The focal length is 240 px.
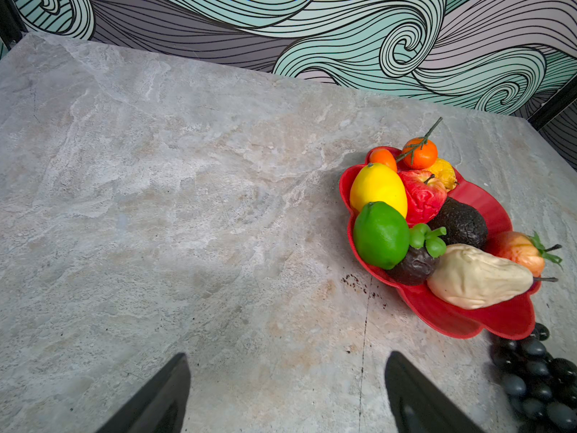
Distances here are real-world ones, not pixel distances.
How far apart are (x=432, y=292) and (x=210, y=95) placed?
17.06 inches

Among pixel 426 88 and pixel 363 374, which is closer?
pixel 363 374

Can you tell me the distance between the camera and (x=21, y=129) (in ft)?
0.986

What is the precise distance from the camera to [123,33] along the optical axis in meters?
0.451

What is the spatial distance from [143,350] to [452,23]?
0.725 metres

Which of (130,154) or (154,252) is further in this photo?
(130,154)

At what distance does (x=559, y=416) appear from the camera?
21.1 cm

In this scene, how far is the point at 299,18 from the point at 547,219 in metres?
0.574

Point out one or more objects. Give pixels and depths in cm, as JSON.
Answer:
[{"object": "fruit bowl", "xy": [471, 322], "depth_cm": 24.0}]

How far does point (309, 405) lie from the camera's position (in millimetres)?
209

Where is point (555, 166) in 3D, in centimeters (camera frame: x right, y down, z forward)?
(61.0, -10.6, 55.8)

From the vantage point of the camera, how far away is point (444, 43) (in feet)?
1.750

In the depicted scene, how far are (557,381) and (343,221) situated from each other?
25.1 centimetres

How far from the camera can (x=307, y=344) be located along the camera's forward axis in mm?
236

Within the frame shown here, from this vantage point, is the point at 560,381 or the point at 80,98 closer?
the point at 560,381

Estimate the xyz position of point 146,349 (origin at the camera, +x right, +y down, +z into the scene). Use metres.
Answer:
(-0.122, 0.107, 0.206)

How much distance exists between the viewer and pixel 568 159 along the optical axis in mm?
638

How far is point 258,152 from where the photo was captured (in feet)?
1.213
